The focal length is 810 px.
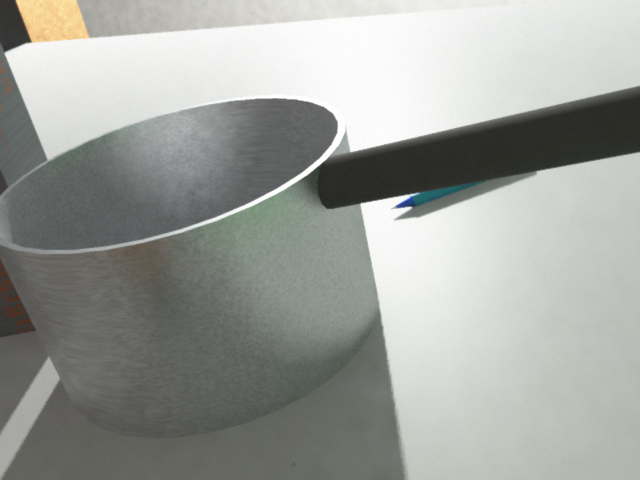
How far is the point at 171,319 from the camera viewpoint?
31.9 cm

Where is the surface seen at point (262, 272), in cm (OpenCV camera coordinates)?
(-2.3, 1.3, 32.3)

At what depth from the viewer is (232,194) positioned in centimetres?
47.3

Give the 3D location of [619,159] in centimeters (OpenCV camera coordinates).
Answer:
(18.2, -4.9, 49.1)

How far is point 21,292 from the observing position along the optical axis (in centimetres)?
34.8

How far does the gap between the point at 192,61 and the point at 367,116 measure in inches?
15.60

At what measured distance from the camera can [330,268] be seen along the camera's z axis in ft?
1.141

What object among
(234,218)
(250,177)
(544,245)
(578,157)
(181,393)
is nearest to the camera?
(578,157)

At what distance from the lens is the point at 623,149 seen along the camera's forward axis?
0.269 m

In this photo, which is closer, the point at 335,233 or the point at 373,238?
the point at 335,233

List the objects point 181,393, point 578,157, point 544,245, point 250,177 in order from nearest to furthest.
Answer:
point 578,157 → point 181,393 → point 544,245 → point 250,177

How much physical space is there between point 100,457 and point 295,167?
18.5cm

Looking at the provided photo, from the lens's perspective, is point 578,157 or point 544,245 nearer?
point 578,157

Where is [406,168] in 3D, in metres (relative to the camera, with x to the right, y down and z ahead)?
(0.033, -0.027, 0.309)

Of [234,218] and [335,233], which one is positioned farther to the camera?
[335,233]

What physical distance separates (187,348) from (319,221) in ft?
0.246

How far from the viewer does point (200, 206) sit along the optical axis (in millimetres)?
476

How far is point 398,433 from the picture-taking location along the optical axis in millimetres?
320

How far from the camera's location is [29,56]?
1279 millimetres

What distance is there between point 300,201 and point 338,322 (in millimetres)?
63

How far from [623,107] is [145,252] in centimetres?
17.6

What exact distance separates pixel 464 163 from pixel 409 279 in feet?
0.443

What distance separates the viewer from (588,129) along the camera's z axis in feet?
0.885
